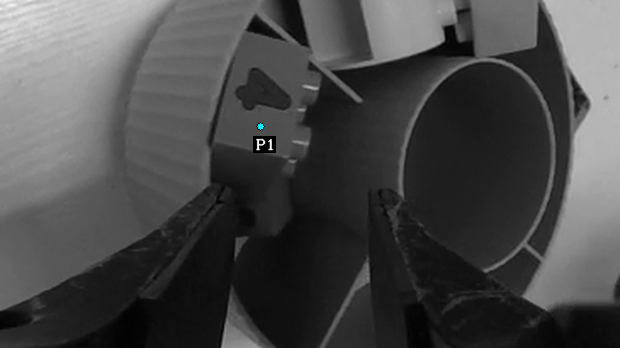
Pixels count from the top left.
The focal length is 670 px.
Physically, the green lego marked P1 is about 5 centimetres in length.
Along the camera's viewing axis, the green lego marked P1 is 16 centimetres out.
